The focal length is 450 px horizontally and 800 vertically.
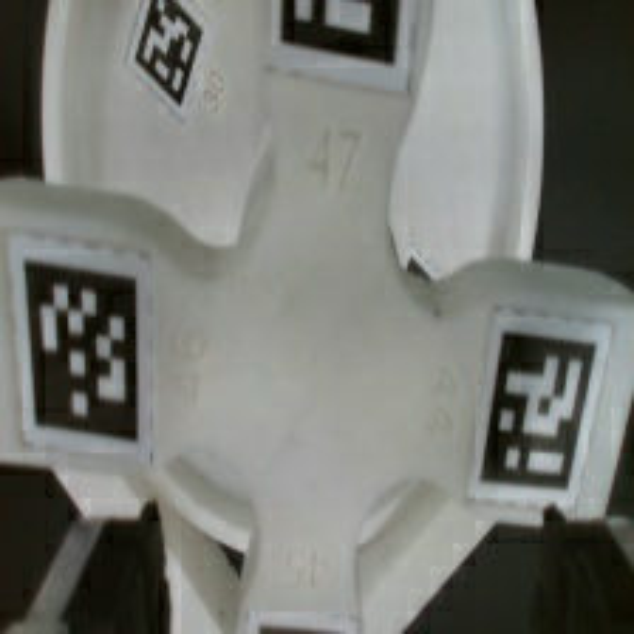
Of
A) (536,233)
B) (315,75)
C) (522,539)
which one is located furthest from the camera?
(522,539)

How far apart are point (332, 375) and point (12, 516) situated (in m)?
0.21

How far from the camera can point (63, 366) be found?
85 millimetres

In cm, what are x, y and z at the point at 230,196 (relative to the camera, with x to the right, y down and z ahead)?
(-3.9, -2.8, 19.3)

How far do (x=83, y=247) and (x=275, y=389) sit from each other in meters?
0.04

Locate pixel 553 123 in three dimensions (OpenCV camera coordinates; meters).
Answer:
(0.102, -0.047, 0.198)

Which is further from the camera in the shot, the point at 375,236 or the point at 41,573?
the point at 41,573

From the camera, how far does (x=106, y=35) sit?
0.18 metres

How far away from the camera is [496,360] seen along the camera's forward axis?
0.292 ft

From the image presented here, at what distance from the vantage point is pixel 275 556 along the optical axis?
0.314ft

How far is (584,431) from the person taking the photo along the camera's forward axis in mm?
94

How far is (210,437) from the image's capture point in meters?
0.09

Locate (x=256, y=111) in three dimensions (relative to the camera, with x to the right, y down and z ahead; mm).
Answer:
(-27, -47, 187)

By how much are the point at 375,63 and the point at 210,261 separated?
0.04m

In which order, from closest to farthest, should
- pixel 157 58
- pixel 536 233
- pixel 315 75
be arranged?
pixel 315 75 → pixel 157 58 → pixel 536 233

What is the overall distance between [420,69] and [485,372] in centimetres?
3.6

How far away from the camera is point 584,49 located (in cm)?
19.3

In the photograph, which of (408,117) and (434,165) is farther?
(434,165)

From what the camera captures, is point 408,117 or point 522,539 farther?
point 522,539

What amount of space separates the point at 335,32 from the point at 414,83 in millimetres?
15

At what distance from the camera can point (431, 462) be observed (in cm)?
9.3

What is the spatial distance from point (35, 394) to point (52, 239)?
18mm

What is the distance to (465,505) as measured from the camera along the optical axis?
0.315 feet
